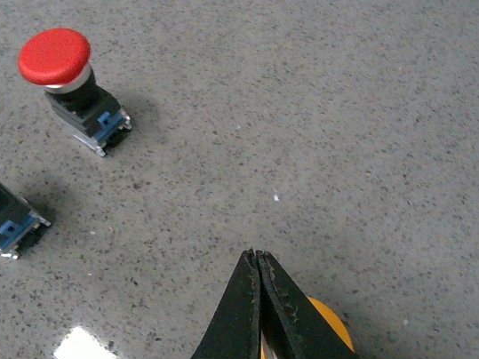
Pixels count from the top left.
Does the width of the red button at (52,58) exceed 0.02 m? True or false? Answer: true
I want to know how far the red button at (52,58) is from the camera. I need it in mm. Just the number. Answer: 184
